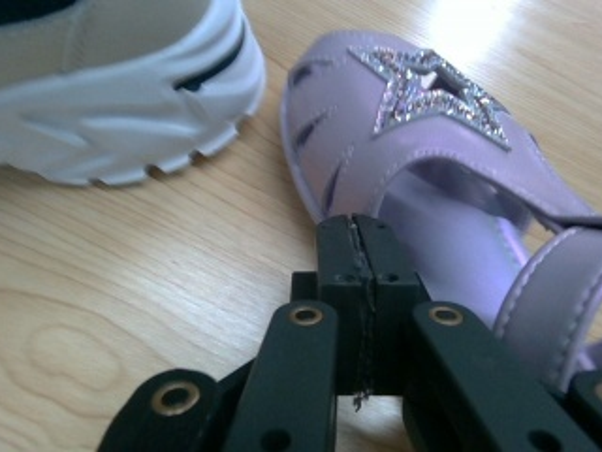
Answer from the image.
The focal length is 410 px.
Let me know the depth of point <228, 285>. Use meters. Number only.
0.121
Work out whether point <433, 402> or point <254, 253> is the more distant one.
point <254, 253>
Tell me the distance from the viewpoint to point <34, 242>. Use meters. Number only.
0.117
